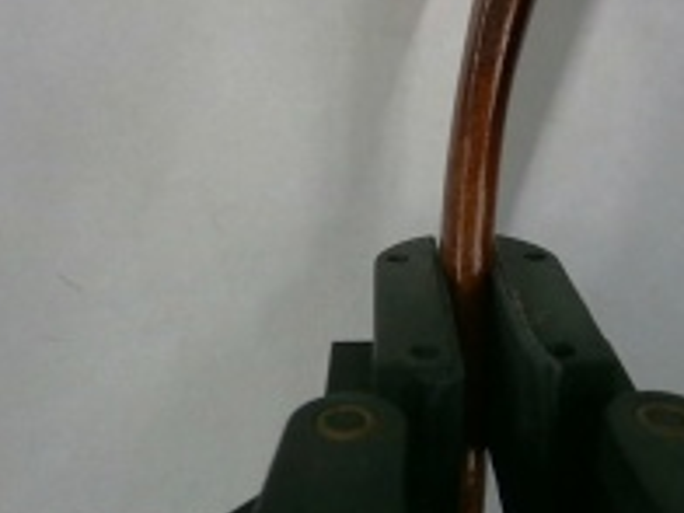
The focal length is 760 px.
Give me the range from the camera to the point at <218, 448>. Approximately 120 mm.
Please report the distance between the lens and the point at <417, 88>. About 118 mm from the camera.
I want to know how far the point at <458, 15> is from the point at <661, 291>. I get 54 mm.
Guess how far the point at <249, 71> is from the lens. That's 120 mm.
Are the camera and the point at <595, 141> separated by more than 49 mm? yes
Distance of the point at <661, 291> from the lens? Somewhere near 116 mm.
